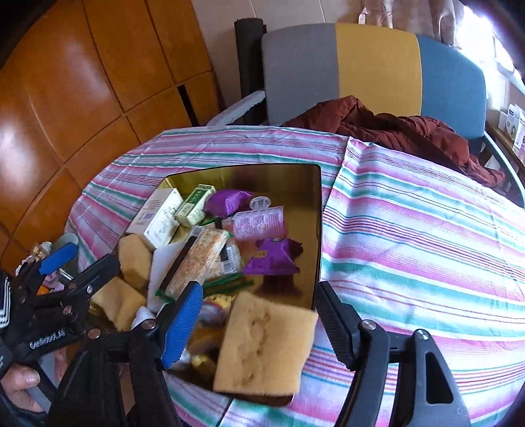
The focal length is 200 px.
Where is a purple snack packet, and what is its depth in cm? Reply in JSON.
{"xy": [272, 258], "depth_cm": 20.3}
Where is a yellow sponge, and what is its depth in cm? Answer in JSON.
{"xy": [266, 348], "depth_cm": 11.4}
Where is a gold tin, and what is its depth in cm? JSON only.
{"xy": [262, 177], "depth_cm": 30.1}
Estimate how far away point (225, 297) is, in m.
0.180
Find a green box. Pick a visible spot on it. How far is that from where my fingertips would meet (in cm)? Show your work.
Where the fingertips would meet: pixel (259, 285), depth ≈ 12.9 cm
Green box: pixel (194, 205), depth ≈ 29.7 cm
Ahead = object depth − fingertip depth = 29.7 − 12.9 = 16.8 cm
Right of the fingertips ≈ -9.7 cm
Down from the fingertips ≈ -7.3 cm
Straight-line distance = √(ahead² + right² + down²) = √(16.8² + (-9.7)² + (-7.3)²) = 20.7 cm
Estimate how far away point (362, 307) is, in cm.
18.0
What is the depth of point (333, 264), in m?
0.230
